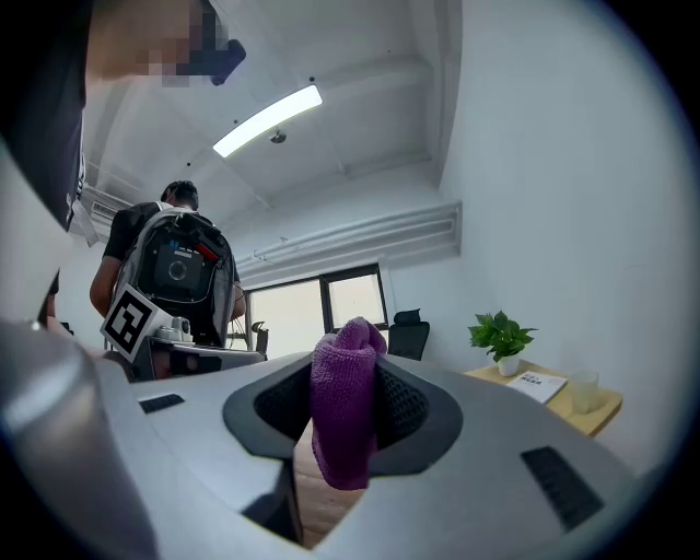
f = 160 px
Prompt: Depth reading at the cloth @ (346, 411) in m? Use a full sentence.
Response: From the lens, the cloth @ (346, 411) is about 0.07 metres away.

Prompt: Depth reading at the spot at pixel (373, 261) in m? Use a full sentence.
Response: From the lens, the spot at pixel (373, 261) is about 2.24 metres away.

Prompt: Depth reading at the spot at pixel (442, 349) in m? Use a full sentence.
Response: From the lens, the spot at pixel (442, 349) is about 1.67 metres away.

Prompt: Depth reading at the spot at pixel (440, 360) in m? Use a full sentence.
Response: From the lens, the spot at pixel (440, 360) is about 1.65 metres away.

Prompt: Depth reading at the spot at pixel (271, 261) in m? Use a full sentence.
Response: From the lens, the spot at pixel (271, 261) is about 2.39 metres away.

